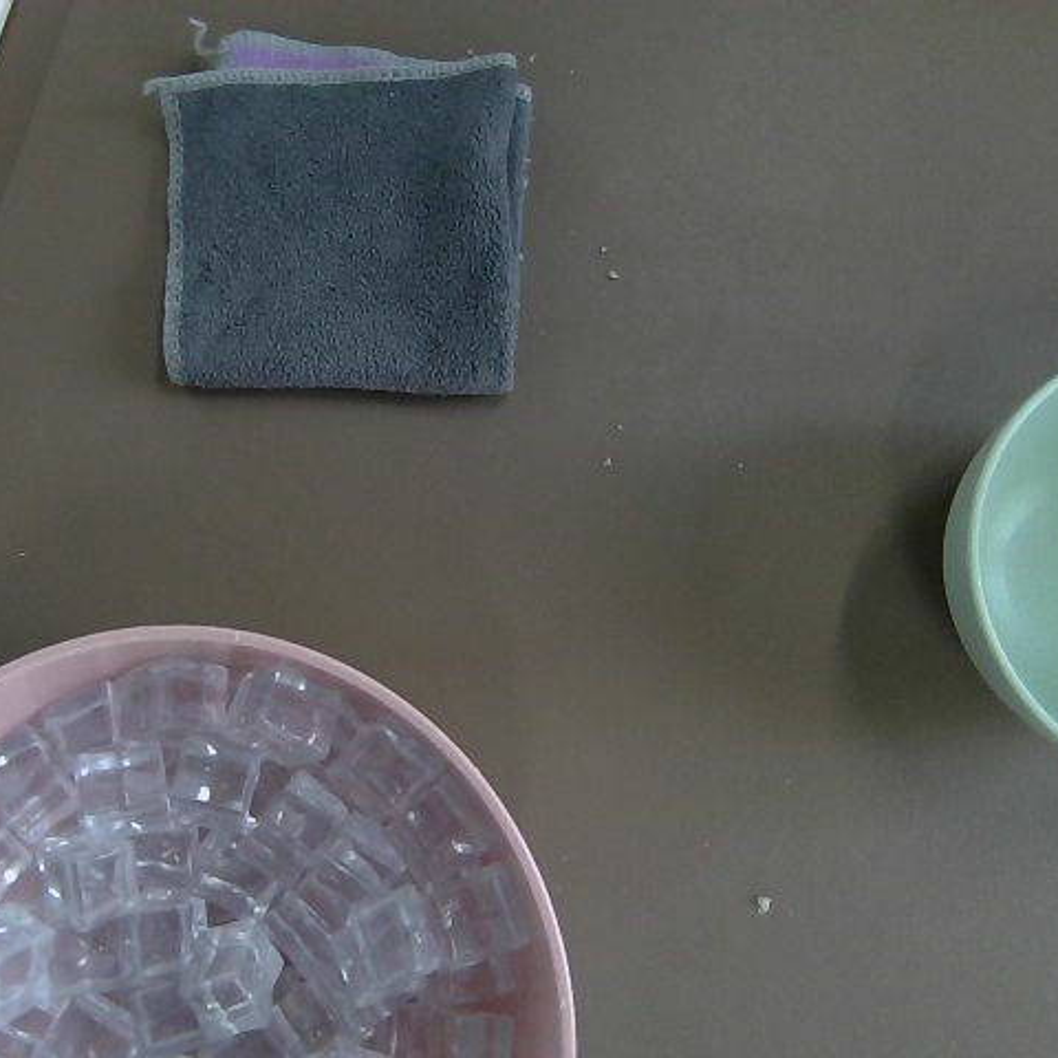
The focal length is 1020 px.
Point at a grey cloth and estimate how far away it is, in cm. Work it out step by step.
Location: (342, 232)
Endpoints: (169, 208), (523, 219)
Size in the image = sqrt((523 - 169)^2 + (219 - 208)^2) = 354 px
Physical size ≈ 12.8 cm
Distance = focal length * physical size / size in the image = 1020 * 12.8 / 354 = 36.9 cm
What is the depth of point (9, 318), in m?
0.37
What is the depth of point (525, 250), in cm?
37.1
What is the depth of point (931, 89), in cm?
37.5
